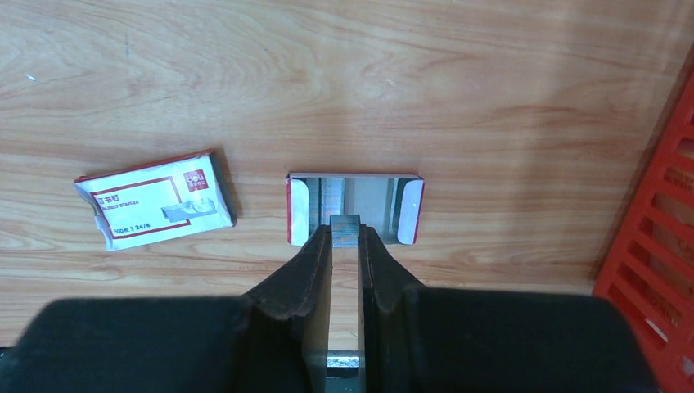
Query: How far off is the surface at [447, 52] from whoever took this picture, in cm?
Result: 16.7
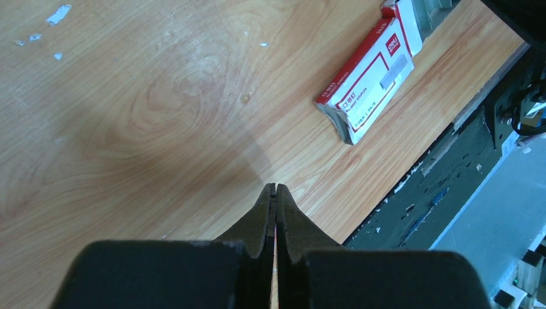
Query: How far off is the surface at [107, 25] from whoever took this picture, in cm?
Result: 10.0
